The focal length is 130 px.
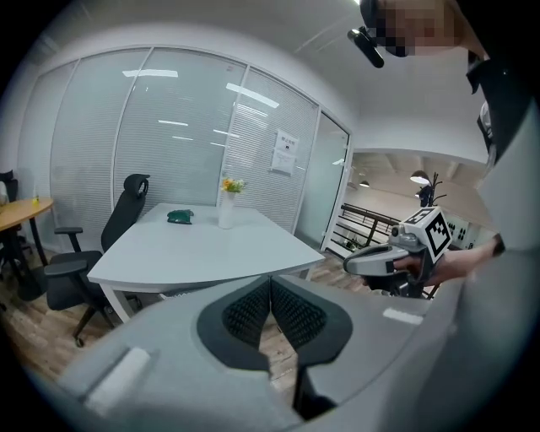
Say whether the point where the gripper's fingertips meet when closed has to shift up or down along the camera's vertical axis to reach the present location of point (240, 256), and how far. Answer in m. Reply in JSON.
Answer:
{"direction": "down", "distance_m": 0.135}

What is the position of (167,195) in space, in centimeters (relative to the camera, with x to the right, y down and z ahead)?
(-96.0, -17.9, 102.1)

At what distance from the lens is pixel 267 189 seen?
4.907ft

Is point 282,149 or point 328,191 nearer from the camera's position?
point 282,149

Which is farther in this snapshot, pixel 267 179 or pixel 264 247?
pixel 267 179

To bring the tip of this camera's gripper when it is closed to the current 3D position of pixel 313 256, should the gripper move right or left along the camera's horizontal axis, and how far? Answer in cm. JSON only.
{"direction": "right", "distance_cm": 24.1}

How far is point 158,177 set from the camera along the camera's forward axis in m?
0.935

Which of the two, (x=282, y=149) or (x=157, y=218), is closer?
(x=157, y=218)

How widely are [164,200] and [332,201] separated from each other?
8.276ft

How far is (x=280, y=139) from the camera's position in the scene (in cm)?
138.1

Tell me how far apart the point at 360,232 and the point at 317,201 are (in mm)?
1103

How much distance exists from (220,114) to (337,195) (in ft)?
7.469

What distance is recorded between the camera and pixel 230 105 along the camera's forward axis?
1.027 metres

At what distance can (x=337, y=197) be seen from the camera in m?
2.252

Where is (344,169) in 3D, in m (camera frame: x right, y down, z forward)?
(1.465, -0.854, 2.113)

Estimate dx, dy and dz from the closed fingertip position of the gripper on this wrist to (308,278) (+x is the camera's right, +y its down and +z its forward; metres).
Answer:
(0.232, 0.325, 0.569)

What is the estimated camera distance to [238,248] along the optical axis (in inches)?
23.31

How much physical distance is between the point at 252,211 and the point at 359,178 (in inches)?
137.56

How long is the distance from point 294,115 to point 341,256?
248.2cm

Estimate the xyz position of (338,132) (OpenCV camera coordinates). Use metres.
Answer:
(1.265, -1.445, 1.845)

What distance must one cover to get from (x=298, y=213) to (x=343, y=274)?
121.5 centimetres

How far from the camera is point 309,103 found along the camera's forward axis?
54.88 inches

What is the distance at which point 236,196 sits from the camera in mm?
1355

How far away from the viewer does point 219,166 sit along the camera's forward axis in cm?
118.5

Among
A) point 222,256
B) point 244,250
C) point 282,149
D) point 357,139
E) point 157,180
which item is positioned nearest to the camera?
point 222,256

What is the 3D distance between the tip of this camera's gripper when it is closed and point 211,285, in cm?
37.2

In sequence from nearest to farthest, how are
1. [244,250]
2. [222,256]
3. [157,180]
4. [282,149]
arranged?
[222,256] → [244,250] → [157,180] → [282,149]
